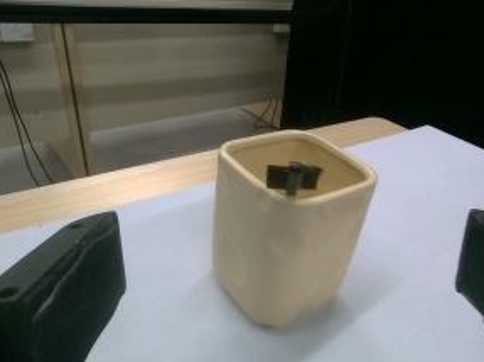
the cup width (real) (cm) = 9.7
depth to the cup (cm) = 19.4
